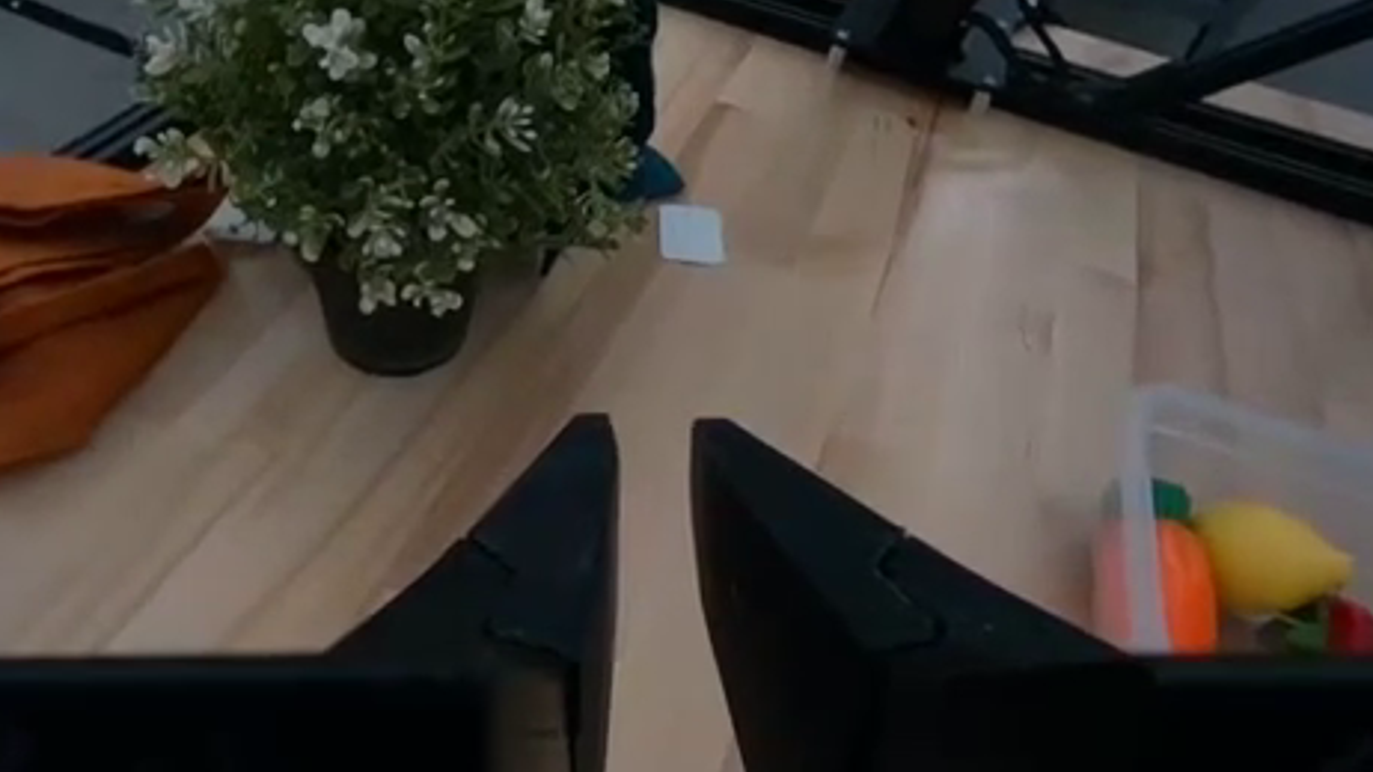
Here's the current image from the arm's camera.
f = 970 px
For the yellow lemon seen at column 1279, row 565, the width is 40 mm.
